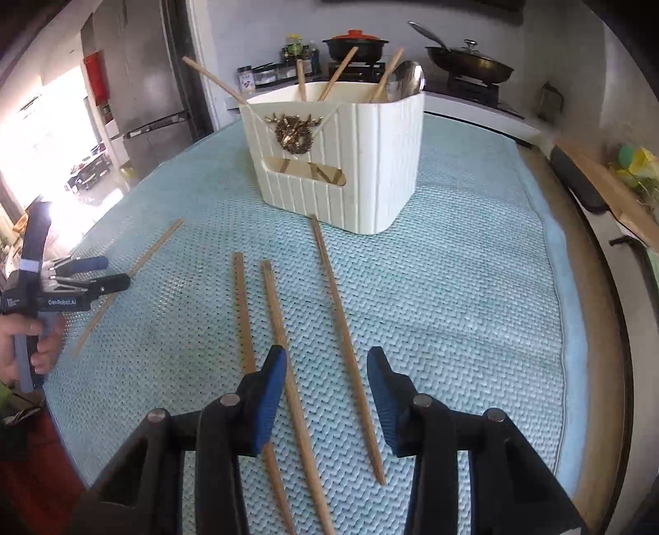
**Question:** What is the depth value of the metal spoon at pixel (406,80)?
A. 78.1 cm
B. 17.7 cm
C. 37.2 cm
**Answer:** B. 17.7 cm

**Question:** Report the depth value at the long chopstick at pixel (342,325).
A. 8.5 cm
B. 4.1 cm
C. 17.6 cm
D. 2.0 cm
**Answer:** C. 17.6 cm

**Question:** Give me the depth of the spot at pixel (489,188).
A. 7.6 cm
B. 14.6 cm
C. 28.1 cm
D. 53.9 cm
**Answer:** C. 28.1 cm

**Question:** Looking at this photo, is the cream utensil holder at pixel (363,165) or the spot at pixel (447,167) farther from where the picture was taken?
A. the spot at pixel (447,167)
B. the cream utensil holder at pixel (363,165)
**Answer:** A. the spot at pixel (447,167)

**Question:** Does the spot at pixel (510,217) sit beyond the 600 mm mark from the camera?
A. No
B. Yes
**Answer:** A. No

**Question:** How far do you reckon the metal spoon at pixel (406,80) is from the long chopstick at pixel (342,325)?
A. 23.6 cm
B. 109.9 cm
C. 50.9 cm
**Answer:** A. 23.6 cm

